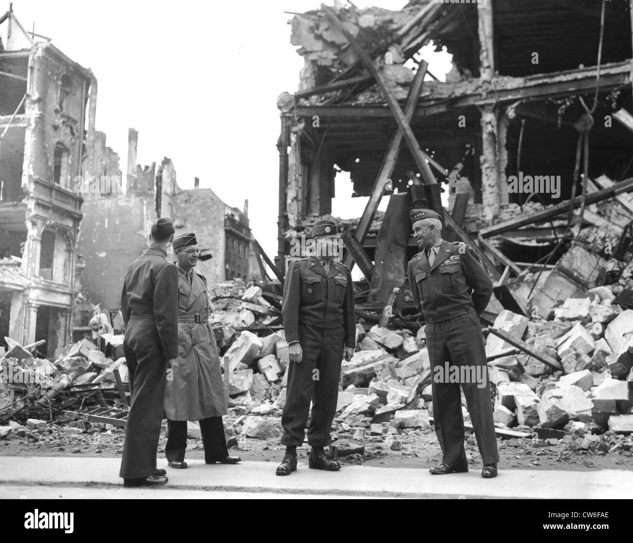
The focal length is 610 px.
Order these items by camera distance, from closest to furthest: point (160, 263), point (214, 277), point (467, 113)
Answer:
1. point (160, 263)
2. point (467, 113)
3. point (214, 277)

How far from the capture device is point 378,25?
1773 centimetres

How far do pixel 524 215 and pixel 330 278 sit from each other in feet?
36.9

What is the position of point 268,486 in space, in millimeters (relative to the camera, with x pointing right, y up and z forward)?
(-306, -1355, 3863)

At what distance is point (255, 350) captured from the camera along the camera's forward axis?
10.2 metres

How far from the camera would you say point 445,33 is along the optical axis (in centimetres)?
1844

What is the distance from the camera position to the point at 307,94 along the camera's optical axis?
701 inches

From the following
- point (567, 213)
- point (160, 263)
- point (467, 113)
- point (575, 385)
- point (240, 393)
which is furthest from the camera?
point (467, 113)

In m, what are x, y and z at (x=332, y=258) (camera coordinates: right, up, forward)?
(0.14, 0.11, 5.13)

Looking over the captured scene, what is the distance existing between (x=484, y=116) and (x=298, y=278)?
13602 millimetres

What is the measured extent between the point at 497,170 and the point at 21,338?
1837 cm

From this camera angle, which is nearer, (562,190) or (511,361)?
(511,361)

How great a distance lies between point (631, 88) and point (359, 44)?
24.4ft

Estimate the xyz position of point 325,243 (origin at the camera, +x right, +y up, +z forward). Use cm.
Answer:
(8, 23, 499)

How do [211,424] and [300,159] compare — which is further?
[300,159]

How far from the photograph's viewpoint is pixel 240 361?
10.1 metres

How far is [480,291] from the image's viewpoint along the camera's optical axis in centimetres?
462

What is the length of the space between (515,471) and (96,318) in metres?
15.1

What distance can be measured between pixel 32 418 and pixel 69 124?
21.7 meters

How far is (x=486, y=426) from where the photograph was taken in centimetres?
431

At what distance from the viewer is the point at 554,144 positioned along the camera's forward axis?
790 inches

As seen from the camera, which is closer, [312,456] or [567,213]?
[312,456]

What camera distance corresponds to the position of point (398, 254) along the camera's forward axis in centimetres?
1268
